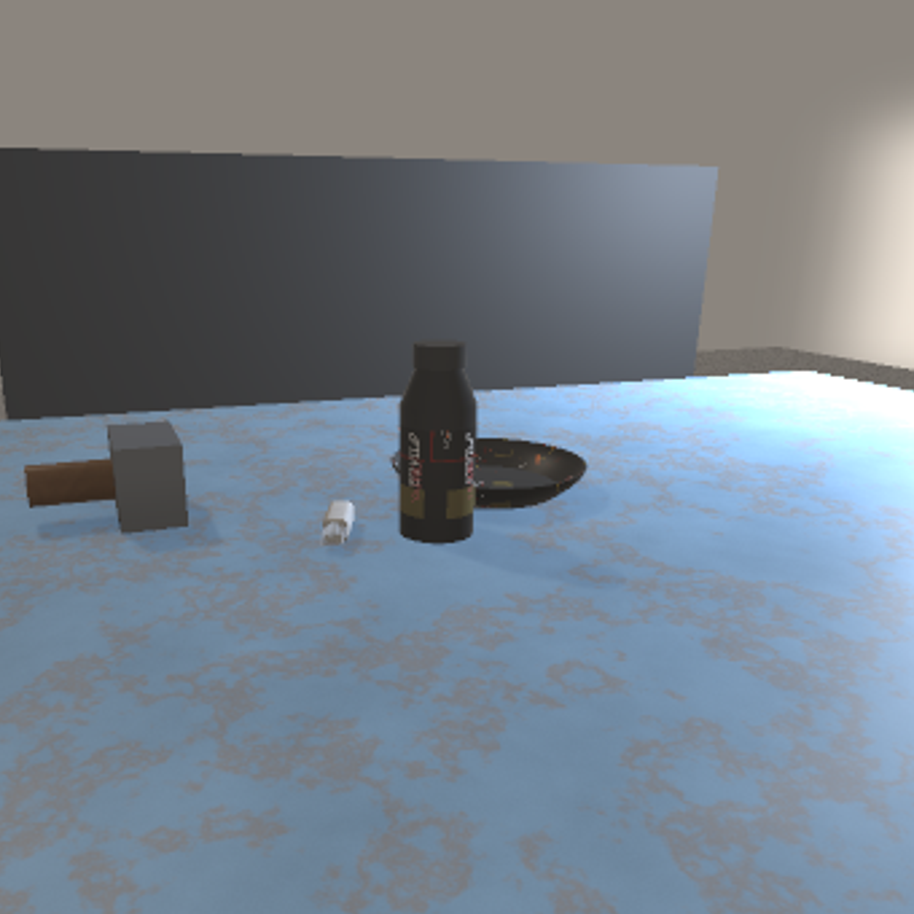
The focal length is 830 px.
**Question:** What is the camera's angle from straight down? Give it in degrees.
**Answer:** 75 deg

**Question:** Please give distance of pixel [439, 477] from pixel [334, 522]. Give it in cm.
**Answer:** 6.6 cm

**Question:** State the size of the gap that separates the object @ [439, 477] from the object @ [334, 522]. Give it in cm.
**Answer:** 2.8 cm

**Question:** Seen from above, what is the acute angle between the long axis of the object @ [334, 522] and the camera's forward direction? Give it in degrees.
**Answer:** 2 deg

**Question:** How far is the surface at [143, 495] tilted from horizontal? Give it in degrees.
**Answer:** 90 deg

